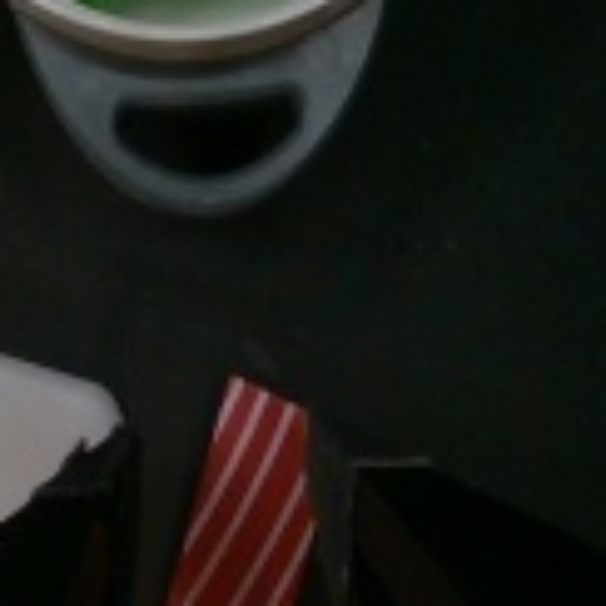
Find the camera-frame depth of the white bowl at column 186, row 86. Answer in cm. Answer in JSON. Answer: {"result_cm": 12.1}
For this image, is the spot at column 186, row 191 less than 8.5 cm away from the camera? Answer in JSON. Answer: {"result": false}
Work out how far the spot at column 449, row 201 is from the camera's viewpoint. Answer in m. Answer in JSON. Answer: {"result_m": 0.172}
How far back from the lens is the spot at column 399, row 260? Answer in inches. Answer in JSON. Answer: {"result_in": 6.7}
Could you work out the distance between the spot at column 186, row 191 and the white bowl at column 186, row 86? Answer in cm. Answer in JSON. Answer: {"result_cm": 1.2}
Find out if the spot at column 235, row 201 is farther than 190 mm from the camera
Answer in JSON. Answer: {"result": false}
